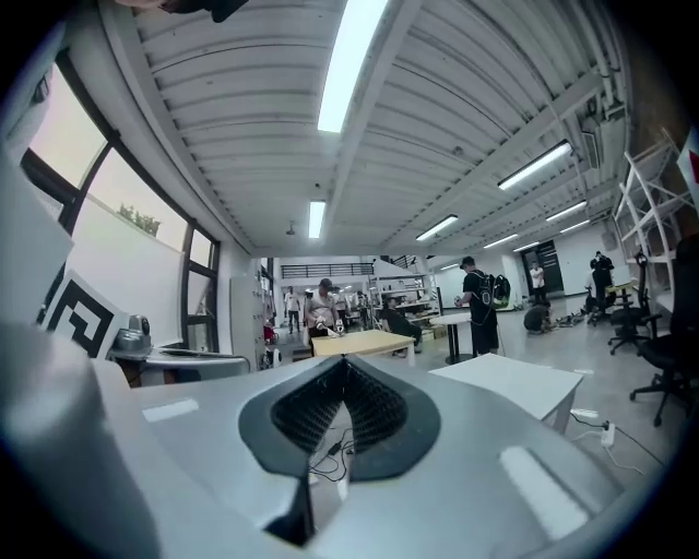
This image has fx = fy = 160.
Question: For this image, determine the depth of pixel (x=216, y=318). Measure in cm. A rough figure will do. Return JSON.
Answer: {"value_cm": 232}

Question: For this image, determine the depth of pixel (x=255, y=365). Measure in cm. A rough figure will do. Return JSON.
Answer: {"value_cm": 230}

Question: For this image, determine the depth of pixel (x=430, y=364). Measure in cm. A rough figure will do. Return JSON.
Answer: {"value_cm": 217}

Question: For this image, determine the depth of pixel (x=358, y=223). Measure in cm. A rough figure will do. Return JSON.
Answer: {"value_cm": 310}

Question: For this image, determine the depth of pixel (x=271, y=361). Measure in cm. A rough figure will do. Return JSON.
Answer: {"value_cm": 254}

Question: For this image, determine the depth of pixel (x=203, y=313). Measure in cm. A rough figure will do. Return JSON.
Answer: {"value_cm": 215}

